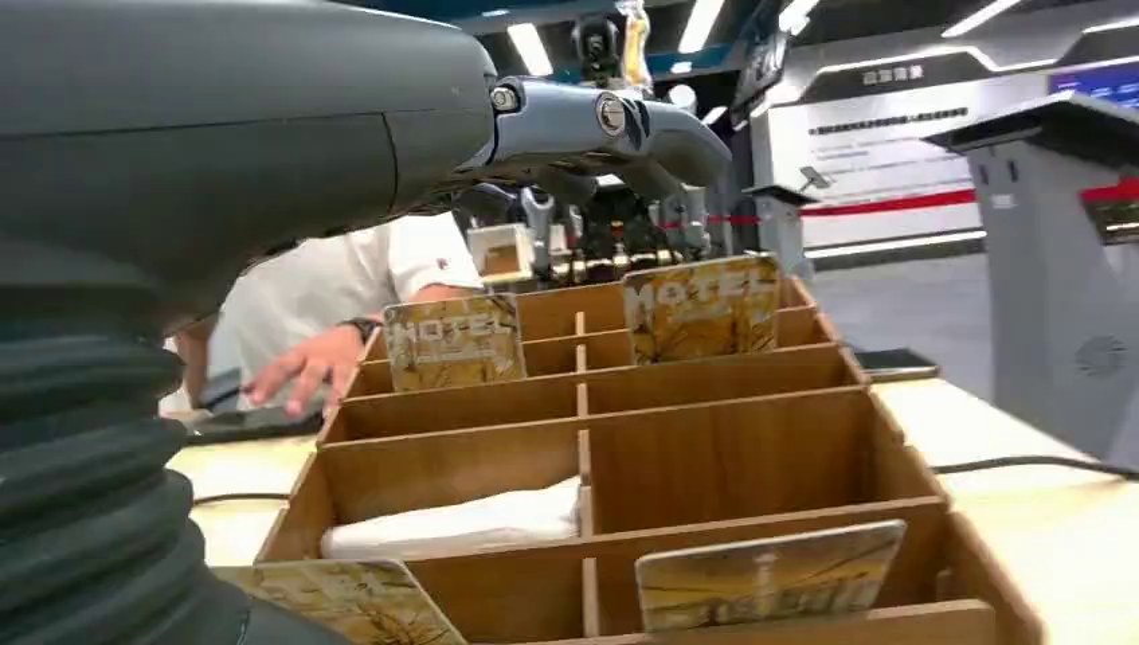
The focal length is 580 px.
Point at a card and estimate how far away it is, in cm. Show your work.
Location: (453, 339)
Opposite edges: (387, 349), (519, 335)
Span in pixels = √((519 − 387)² + (349 − 335)²) = 133 px
Physical span ≈ 5.2 cm
Distance from the camera = focal length × physical span ÷ span in pixels = 580 × 5.2 ÷ 133 = 22.7 cm
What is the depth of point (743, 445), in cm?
19.4
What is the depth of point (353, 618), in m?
0.125
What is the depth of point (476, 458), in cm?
20.4
